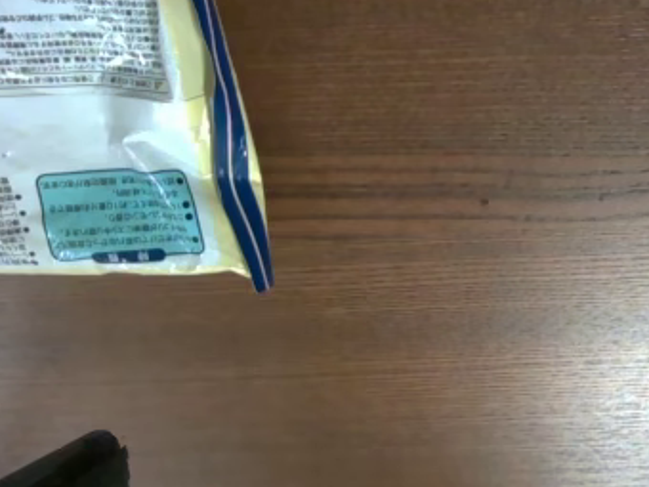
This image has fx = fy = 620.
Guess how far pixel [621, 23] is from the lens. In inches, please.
It's 9.0 in away.
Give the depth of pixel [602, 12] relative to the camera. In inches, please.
The depth is 9.0 in.
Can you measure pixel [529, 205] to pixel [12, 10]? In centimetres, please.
Just about 20.3 cm.
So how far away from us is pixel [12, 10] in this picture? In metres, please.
The camera is 0.222 m from pixel [12, 10].
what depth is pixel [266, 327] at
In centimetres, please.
29.1 cm, roughly.
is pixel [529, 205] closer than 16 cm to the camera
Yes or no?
No
